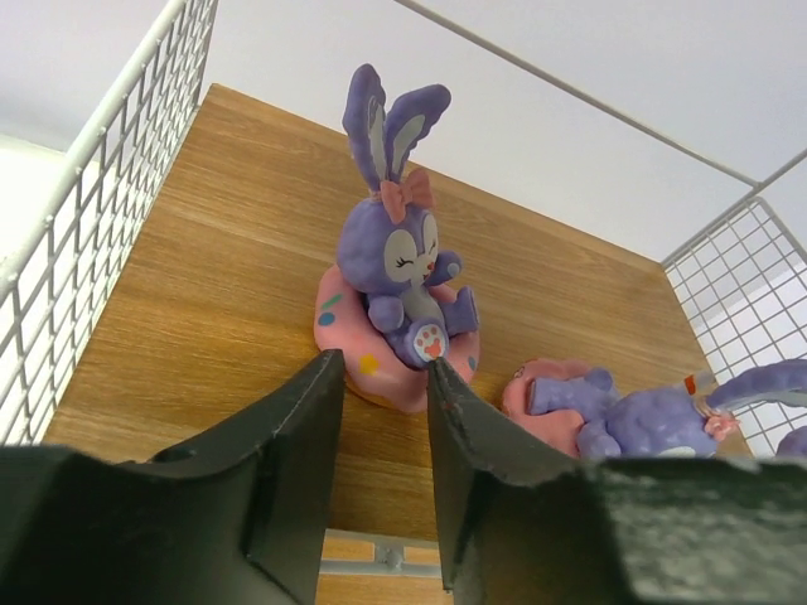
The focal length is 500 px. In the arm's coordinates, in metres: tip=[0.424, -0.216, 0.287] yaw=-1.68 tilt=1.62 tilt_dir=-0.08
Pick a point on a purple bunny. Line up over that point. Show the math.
Purple bunny: pixel (391, 259)
Going straight down, the gripper lands at: (380, 369)
Gap right in the picture ≈ -0.009 m (measured in the arm's xy plane; from this camera angle, the point appears right of the landing spot)
Gap up in the picture ≈ 0.020 m
Picture right, in the arm's axes = (cos(yaw), sin(yaw)) = (cos(-1.68), sin(-1.68)) = (-0.109, -0.994)
Picture up, in the arm's axes = (-sin(yaw), cos(yaw)) = (0.994, -0.109)
Move = gap right × picture right + gap up × picture up = -0.009 × (-0.109, -0.994) + 0.020 × (0.994, -0.109) = (0.021, 0.007) m
Target = tip + move = (0.424, -0.216) + (0.021, 0.007) = (0.445, -0.209) m
Length of the move = √(0.021² + 0.007²) = 0.022 m
Lined up to begin with (within 0.02 m)? 0.022 ≥ 0.02, so no
